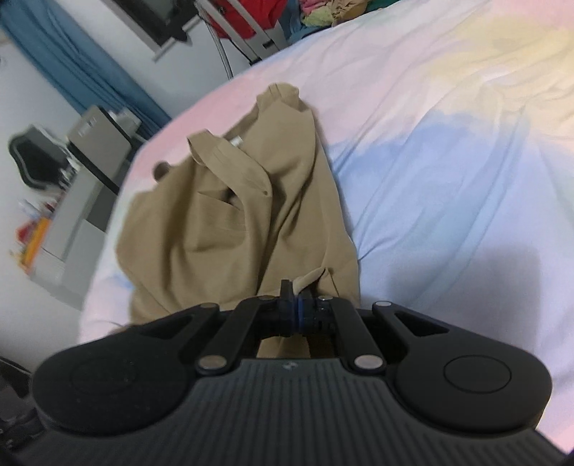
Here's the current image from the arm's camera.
camera-nearest of the spot at pixel (376, 104) and the spot at pixel (431, 145) ... the spot at pixel (431, 145)
additional distance the spot at pixel (216, 128) beyond the spot at pixel (309, 200) ... 207 millimetres
camera-nearest of the spot at pixel (370, 290) and the spot at pixel (233, 389) ... the spot at pixel (233, 389)
distance camera to the spot at pixel (87, 146) ... 945 millimetres
the spot at pixel (87, 146)–the spot at pixel (216, 128) distance ... 1028 millimetres
